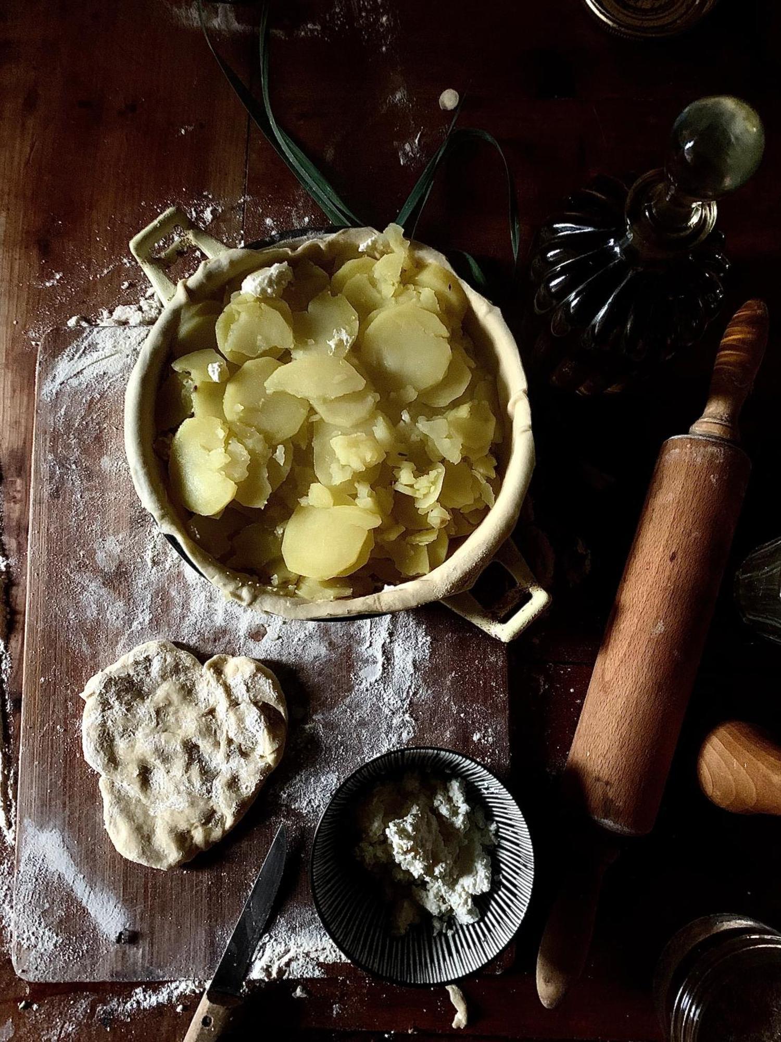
1. Estimate the distance between the camera and the flattened dough round at (179, 747). Roughly is fine. Tell me briefly.
668 mm, roughly.
2. distance camera the small wooden rolling pin at (652, 644)
Roughly is fine. Answer in a sentence.
The small wooden rolling pin at (652, 644) sits about 645 mm away.
3. What's the camera depth reading for the ceramic pie dish at (387, 596)? Roughly is fine. Answer in a sentence.
The depth is 608 mm.
4. The small wooden rolling pin at (652, 644) less wide than 80 mm? (yes/no)
yes
5. How long is the small wooden rolling pin at (652, 644)? Roughly is fine. Tell me briefly.
426 mm or so.
6. I'm curious how wide the black fluted plate at (370, 908) is. Roughly is fine. Answer in a sentence.
It's about 134 mm across.
